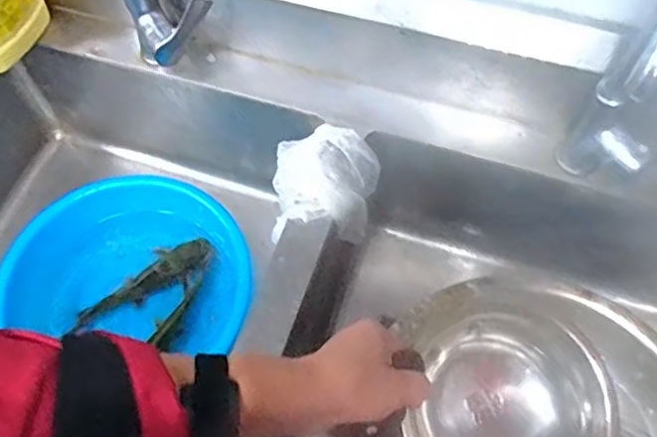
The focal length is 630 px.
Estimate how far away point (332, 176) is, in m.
0.744
